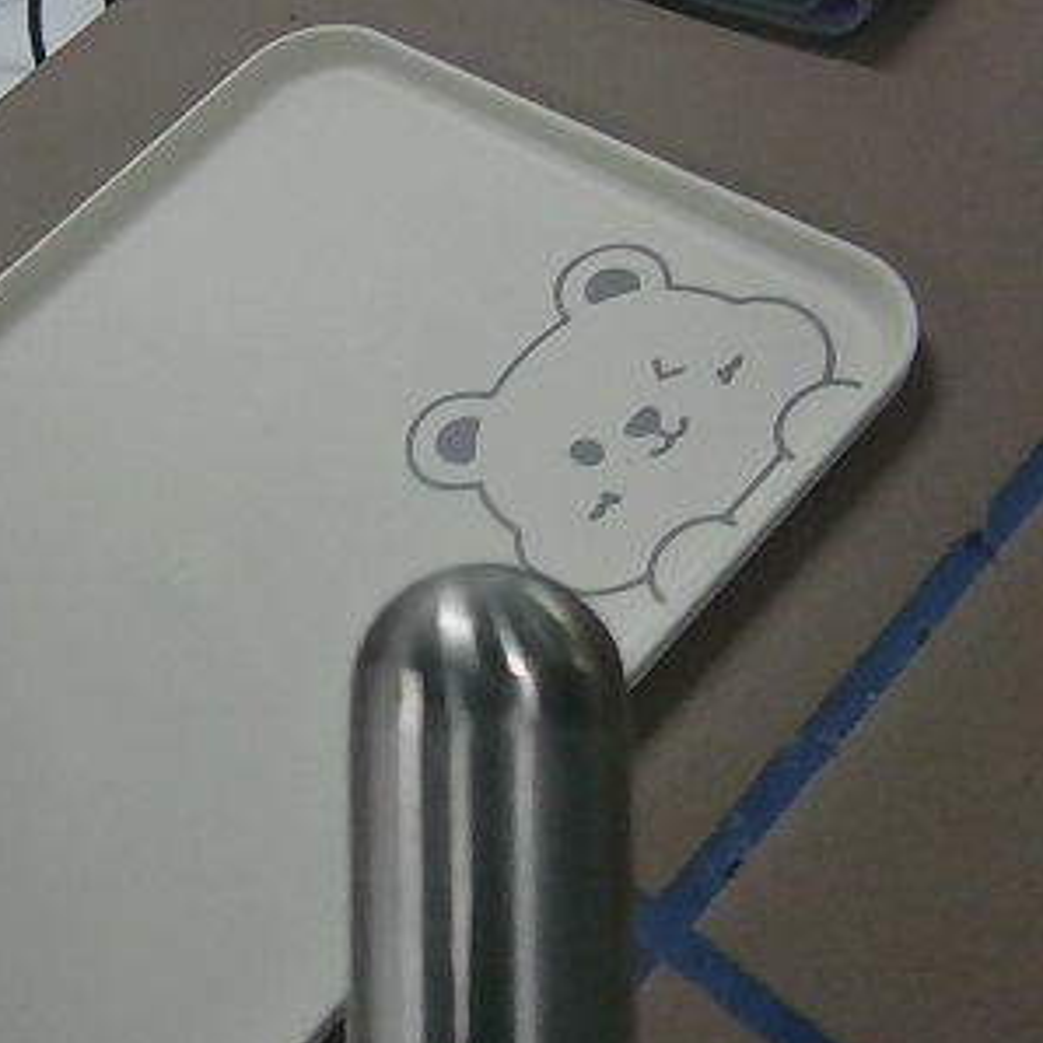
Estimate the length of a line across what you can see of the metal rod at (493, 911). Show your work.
Actual span ≈ 2.0 cm
Edges: (355, 911), (628, 911)
Apparent span = 628 − 355 = 273 px
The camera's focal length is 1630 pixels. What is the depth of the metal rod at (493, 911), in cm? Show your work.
Depth = focal length × actual span ÷ apparent span = 1630 × 2.0 ÷ 273 = 11.9 cm
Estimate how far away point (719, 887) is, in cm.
37.1
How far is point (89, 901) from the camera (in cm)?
41.2
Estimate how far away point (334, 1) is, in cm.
60.4
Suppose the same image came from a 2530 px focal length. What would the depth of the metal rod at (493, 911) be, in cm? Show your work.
Depth = focal length × actual span ÷ apparent span = 2530 × 2.0 ÷ 273 = 18.5 cm
